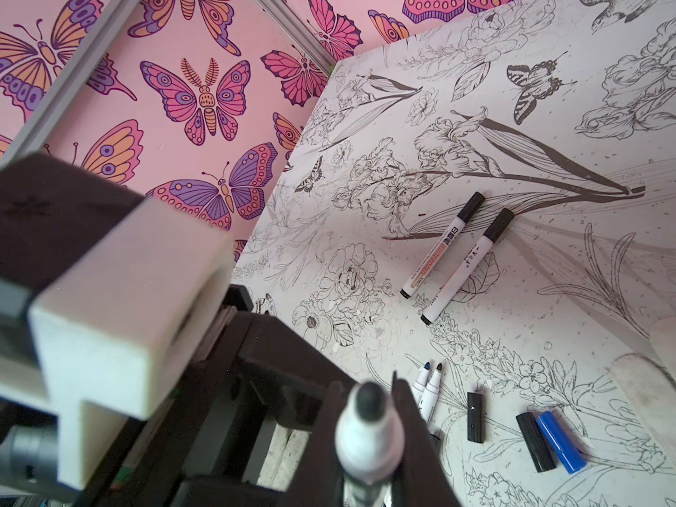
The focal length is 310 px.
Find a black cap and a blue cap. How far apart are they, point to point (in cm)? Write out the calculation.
Black cap: pixel (505, 215), depth ≈ 31.7 cm
Blue cap: pixel (567, 453), depth ≈ 21.4 cm
Gap across the image ≈ 15.5 cm
Depth gap = 31.7 − 21.4 = 10.3 cm
Total distance = √(gap across the image² + depth gap²) = √(15.5² + 10.3²) = 18.6 cm
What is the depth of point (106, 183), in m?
0.067
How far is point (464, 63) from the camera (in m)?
0.471
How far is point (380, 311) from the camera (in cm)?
38.4
